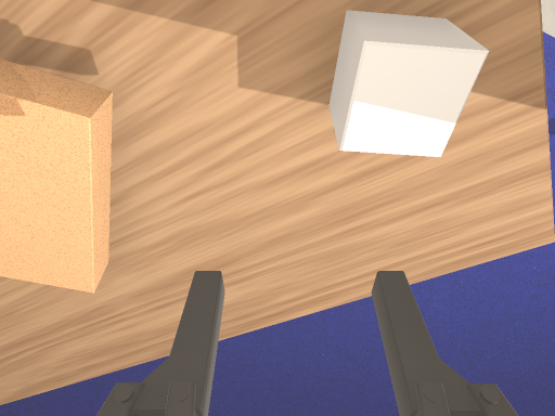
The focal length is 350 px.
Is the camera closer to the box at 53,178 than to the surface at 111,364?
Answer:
Yep
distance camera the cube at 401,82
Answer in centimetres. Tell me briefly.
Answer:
About 16.2 cm.
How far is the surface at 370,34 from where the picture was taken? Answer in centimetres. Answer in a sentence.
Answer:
Its depth is about 15.9 cm.
